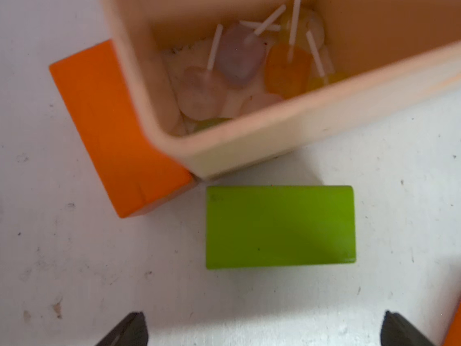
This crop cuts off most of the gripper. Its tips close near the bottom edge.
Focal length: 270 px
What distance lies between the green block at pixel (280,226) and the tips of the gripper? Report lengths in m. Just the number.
0.03
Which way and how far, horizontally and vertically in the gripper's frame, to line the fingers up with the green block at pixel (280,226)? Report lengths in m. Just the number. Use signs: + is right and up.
0.01, 0.02
